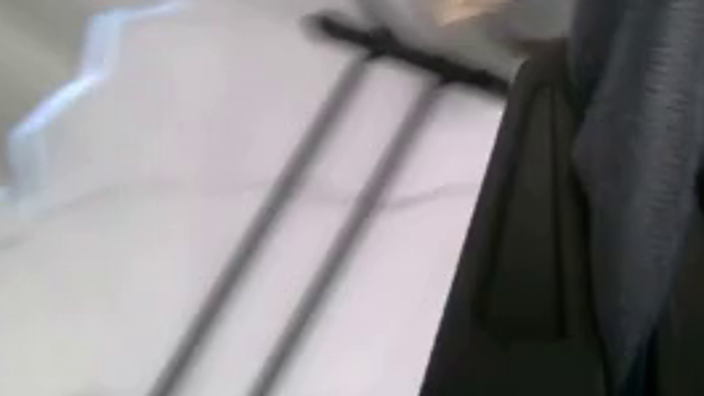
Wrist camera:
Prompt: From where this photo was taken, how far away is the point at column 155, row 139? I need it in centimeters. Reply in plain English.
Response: The scene depth at the point at column 155, row 139 is 153 centimetres.

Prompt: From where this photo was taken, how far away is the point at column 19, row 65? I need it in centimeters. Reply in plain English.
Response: The scene depth at the point at column 19, row 65 is 154 centimetres.

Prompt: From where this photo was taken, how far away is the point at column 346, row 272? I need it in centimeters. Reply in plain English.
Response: The scene depth at the point at column 346, row 272 is 129 centimetres.

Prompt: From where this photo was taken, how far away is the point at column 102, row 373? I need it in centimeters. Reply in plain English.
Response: The scene depth at the point at column 102, row 373 is 140 centimetres.

